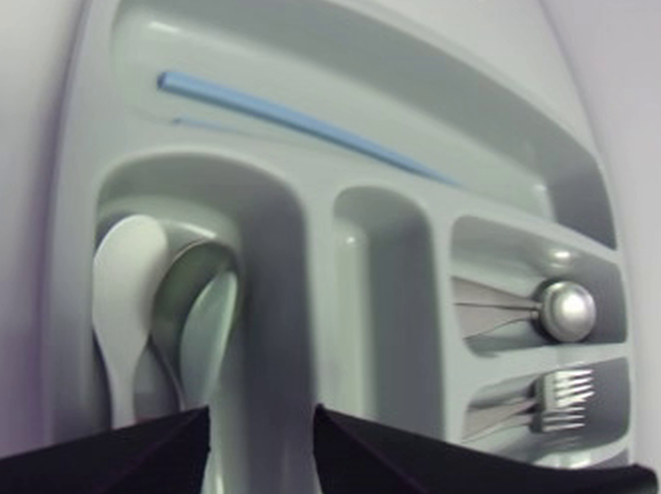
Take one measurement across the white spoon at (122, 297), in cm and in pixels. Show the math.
True span ≈ 4.8 cm
Opposite edges: (106, 380), (140, 214)
Apparent span = sqrt((140 - 106)^2 + (380 - 214)^2) = 169 px
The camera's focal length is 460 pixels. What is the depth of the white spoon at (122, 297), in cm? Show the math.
Distance = focal length * true span / apparent span = 460 * 4.8 / 169 = 13.1 cm
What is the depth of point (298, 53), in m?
0.18
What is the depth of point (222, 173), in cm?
12.4
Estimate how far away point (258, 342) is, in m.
0.14
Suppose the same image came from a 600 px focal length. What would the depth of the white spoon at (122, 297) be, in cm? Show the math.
Distance = focal length * true span / apparent span = 600 * 4.8 / 169 = 17.0 cm
